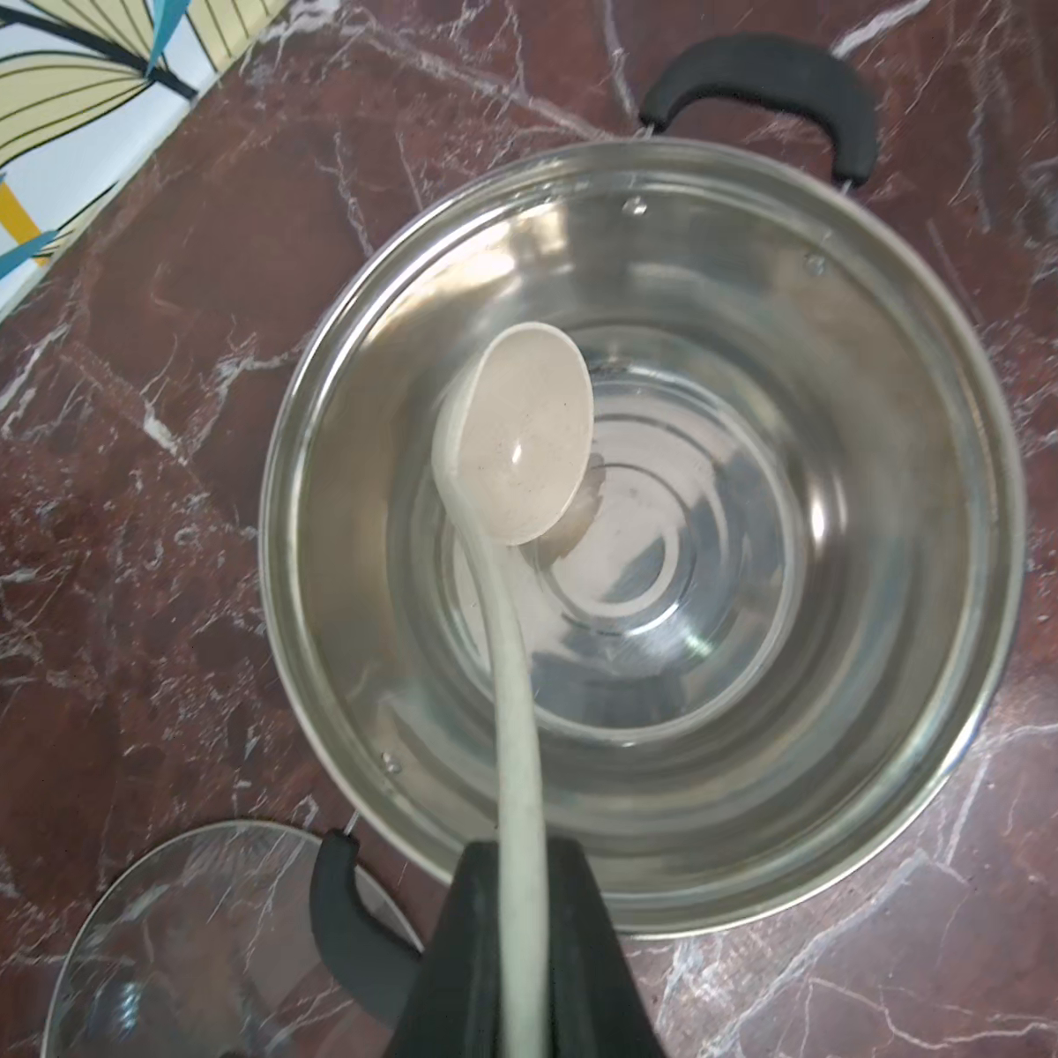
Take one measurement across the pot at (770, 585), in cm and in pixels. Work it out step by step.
Physical size: about 25.9 cm
Edge pixels: (482, 178), (802, 898)
Size in the image = sqrt((802 - 482)^2 + (898 - 178)^2) = 788 px
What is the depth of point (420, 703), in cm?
25.6
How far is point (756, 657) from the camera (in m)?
0.294
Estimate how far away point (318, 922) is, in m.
0.195
